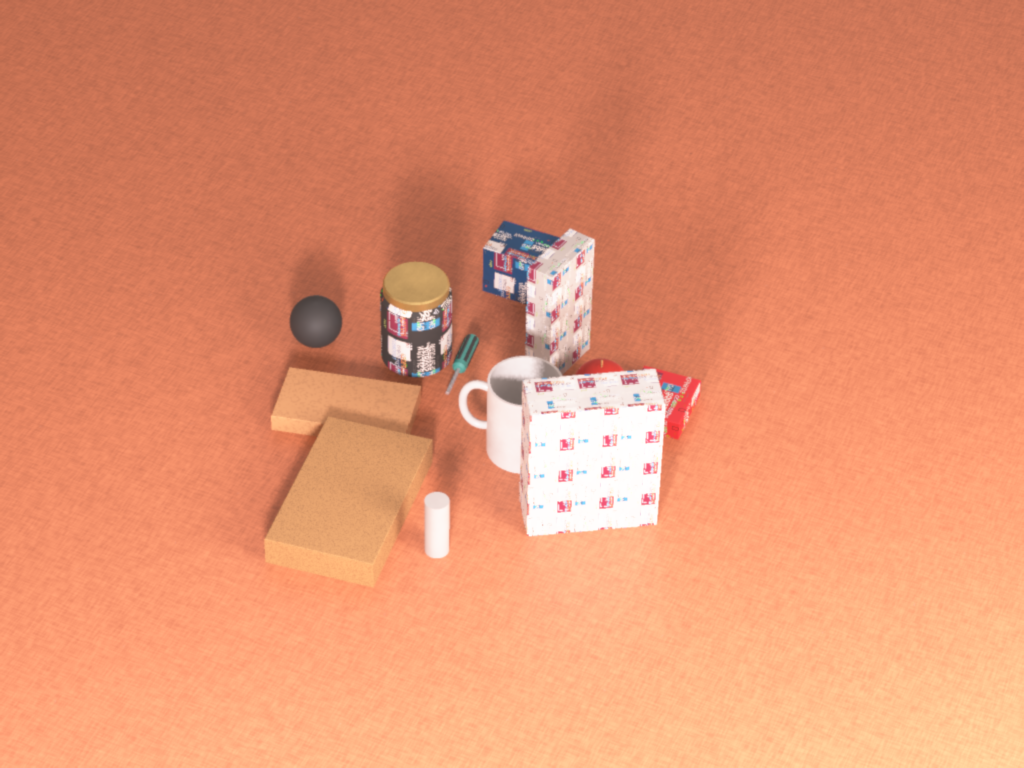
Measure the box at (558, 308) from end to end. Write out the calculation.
Actual size ~ 16.7 cm
Edge pixels: (556, 365), (562, 235)
Size in the image = sqrt((562 - 556)**2 + (365 - 235)**2) = 130 px
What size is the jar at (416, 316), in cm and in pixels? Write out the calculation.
Actual size ~ 14.3 cm
Edge pixels: (416, 262), (416, 376)
Size in the image = 376 - 262 = 114 px
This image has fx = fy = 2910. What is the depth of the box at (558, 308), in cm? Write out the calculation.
Distance = focal length * actual size / size in the image = 2910 * 16.7 / 130 = 373.8 cm
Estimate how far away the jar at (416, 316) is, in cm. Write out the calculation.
Distance = focal length * actual size / size in the image = 2910 * 14.3 / 114 = 365.0 cm
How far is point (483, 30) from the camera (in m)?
4.20
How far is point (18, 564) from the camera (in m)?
3.39
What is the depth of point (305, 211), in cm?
388.2
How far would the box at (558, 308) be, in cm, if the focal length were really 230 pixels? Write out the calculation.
Distance = focal length * actual size / size in the image = 230 * 16.7 / 130 = 29.5 cm
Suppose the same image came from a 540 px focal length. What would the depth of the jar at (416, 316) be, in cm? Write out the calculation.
Distance = focal length * actual size / size in the image = 540 * 14.3 / 114 = 67.7 cm
